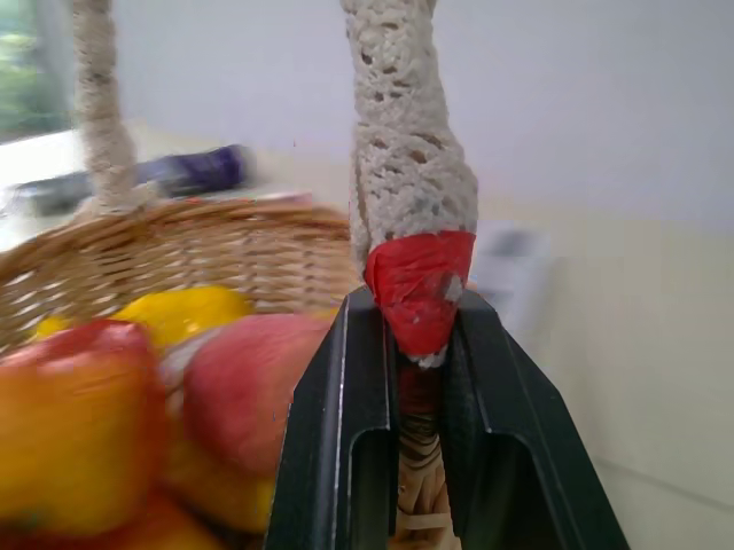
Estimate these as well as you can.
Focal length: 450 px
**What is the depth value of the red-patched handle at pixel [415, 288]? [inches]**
Somewhere near 2.6 inches.

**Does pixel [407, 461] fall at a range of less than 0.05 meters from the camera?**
no

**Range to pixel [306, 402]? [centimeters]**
Around 6.1 centimeters.

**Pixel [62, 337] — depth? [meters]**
The camera is 0.133 meters from pixel [62, 337].

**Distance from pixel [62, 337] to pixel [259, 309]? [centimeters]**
Close to 12.3 centimeters.

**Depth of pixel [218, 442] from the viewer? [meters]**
The camera is 0.135 meters from pixel [218, 442].

